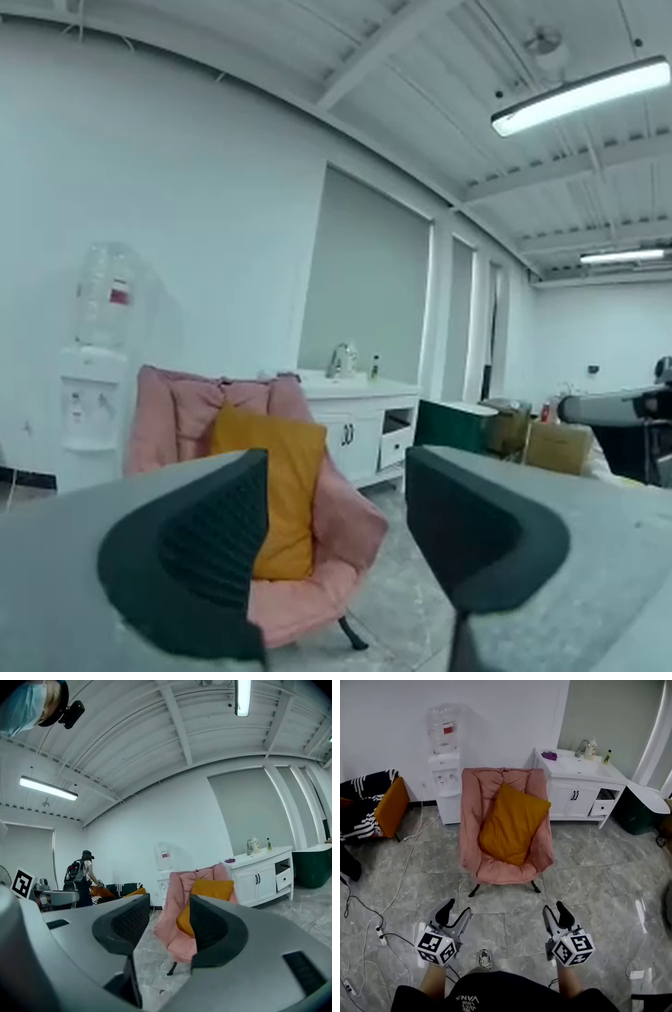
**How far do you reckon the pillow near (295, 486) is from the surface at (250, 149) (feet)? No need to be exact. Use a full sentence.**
The pillow near (295, 486) and the surface at (250, 149) sit about 6 feet from each other.

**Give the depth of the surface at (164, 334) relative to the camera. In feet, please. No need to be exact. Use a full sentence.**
The depth of the surface at (164, 334) is 5 feet.

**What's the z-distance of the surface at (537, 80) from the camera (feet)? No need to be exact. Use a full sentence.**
Measured from the camera, the surface at (537, 80) is 4 feet away.

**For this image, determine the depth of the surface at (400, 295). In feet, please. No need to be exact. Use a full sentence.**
Looking through the camera, the surface at (400, 295) is about 9 feet away.

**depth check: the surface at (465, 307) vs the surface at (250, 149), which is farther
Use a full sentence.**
Of the two, the surface at (465, 307) and the surface at (250, 149), the farther is the surface at (465, 307).

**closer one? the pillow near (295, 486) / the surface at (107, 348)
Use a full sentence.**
Of the pillow near (295, 486) and the surface at (107, 348), the one in front from the camera's view is the pillow near (295, 486).

